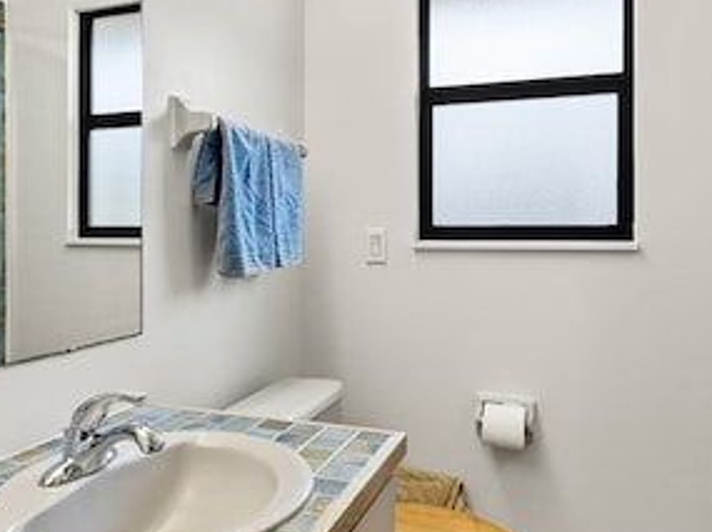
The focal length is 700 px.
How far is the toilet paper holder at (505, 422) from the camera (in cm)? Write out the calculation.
Edges: (474, 422), (534, 422)
Real span ≈ 18.2 cm
Span in the image = 534 - 474 = 60 px
Distance = focal length · real span / span in the image = 700 · 18.2 / 60 = 212.3 cm
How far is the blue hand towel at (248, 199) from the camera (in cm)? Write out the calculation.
Edges: (239, 124), (239, 278)
Real span ≈ 39.4 cm
Span in the image = 278 - 124 = 154 px
Distance = focal length · real span / span in the image = 700 · 39.4 / 154 = 179.1 cm
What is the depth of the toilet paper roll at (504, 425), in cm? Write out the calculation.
Edges: (477, 427), (530, 427)
Real span ≈ 15.6 cm
Span in the image = 530 - 477 = 53 px
Distance = focal length · real span / span in the image = 700 · 15.6 / 53 = 206.0 cm
